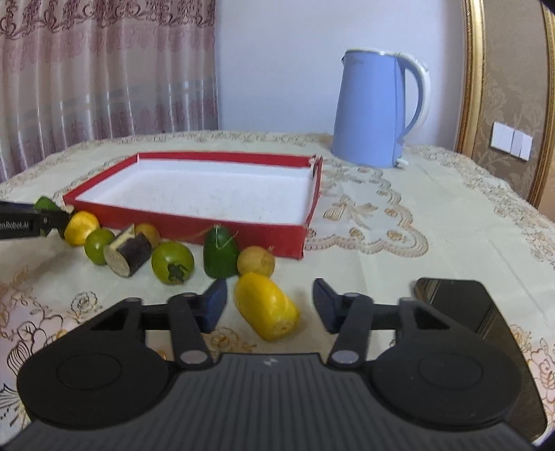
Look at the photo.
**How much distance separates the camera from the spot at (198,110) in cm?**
133.3 centimeters

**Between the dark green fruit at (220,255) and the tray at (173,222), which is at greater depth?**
The tray

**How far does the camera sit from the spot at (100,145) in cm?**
64.2 centimeters

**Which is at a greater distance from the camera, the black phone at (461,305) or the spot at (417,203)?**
The spot at (417,203)

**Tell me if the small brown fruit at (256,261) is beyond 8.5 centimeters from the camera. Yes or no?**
Yes

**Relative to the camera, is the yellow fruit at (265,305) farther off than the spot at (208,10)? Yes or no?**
No

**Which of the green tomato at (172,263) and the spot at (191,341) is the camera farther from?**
The green tomato at (172,263)

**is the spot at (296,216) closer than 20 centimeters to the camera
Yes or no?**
No

